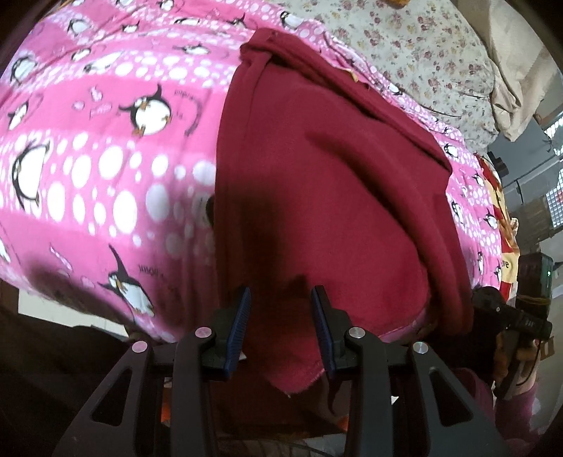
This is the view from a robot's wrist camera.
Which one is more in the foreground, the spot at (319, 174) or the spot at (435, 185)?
The spot at (319, 174)
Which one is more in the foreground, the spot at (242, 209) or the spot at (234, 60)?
The spot at (242, 209)
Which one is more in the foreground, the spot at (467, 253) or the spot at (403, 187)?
The spot at (403, 187)
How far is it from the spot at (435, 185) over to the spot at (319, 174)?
21.1 centimeters
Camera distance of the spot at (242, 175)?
13.4 centimeters
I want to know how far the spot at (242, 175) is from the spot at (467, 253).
38.0 centimeters
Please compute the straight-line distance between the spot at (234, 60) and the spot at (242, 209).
20.0 centimeters
